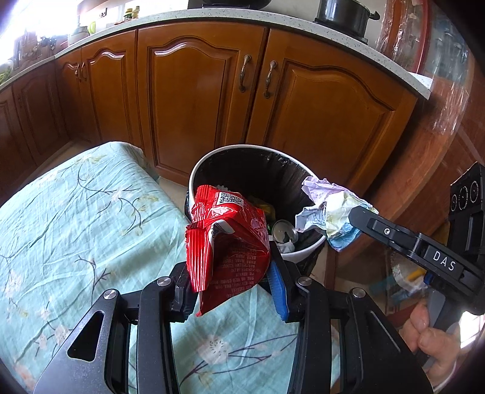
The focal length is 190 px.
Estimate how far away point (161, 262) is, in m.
0.180
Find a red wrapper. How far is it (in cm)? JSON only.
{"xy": [226, 237], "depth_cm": 9.5}
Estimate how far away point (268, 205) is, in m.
0.342
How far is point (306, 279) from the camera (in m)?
0.076
